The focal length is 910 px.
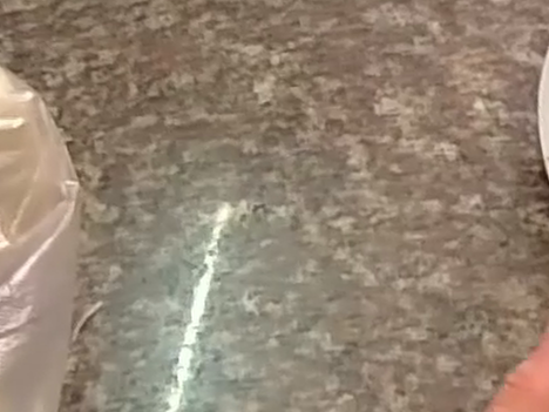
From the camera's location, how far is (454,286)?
1.205 feet

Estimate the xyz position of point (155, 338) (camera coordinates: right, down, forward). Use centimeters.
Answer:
(-4.7, 5.1, 36.2)

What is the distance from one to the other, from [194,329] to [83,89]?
0.14 meters

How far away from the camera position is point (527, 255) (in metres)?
0.37

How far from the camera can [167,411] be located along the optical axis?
347 mm

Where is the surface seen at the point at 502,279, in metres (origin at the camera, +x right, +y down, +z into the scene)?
(0.090, 0.029, 0.368)

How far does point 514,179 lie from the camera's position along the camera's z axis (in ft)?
1.28

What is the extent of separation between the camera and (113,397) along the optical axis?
350mm

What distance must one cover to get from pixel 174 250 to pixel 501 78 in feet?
0.56

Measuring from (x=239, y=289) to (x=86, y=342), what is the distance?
0.208 ft

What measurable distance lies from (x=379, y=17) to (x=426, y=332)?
0.17m

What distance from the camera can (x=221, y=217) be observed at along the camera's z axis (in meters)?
0.39

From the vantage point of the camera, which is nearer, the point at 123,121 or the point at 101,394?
the point at 101,394

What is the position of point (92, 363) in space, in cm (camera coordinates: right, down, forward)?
(-7.0, 6.0, 35.6)

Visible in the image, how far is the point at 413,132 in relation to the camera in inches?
16.13

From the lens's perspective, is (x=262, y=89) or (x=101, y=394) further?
(x=262, y=89)

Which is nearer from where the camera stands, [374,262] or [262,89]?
[374,262]

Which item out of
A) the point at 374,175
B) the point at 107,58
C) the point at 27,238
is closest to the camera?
the point at 27,238

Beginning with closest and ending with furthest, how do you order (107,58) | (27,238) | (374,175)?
(27,238), (374,175), (107,58)

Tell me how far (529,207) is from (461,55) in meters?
0.09

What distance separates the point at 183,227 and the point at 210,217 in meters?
0.01

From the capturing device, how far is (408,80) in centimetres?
42.4

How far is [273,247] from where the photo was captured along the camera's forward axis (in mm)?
382
